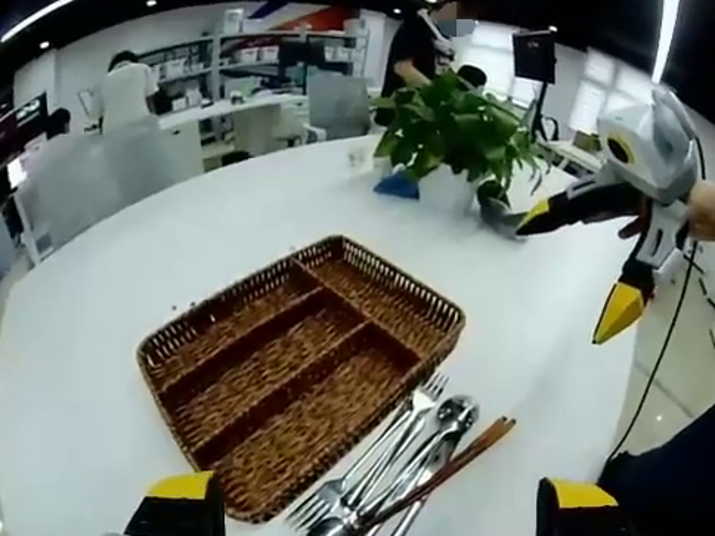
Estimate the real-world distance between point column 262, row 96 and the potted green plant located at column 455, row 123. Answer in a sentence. I get 2.635 m.
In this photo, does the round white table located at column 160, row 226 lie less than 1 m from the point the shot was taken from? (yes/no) Yes.
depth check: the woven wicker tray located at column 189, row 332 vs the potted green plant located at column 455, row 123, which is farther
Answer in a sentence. The potted green plant, it's more distant.
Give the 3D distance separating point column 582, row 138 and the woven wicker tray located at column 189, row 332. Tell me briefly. Around 3.993 m, point to point.
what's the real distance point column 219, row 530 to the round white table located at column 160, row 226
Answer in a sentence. It comes to 0.723 m.
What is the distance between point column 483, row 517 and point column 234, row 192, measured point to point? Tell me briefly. Close to 0.825 m.
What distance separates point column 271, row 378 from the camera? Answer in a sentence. It's 0.330 m away.
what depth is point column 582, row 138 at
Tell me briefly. Around 2.701 m.
